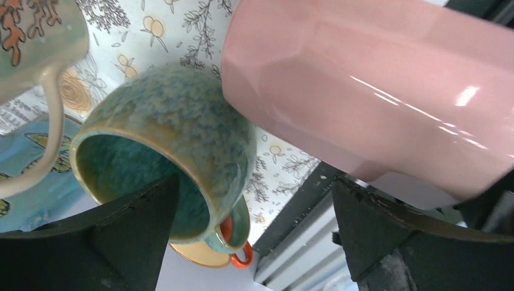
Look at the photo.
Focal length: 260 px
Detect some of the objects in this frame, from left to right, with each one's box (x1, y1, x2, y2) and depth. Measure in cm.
1. mug with cream handle: [0, 0, 88, 199]; 15.6 cm
2. blue butterfly plate: [0, 116, 85, 232]; 21.2 cm
3. pink ceramic mug: [221, 0, 514, 209]; 8.6 cm

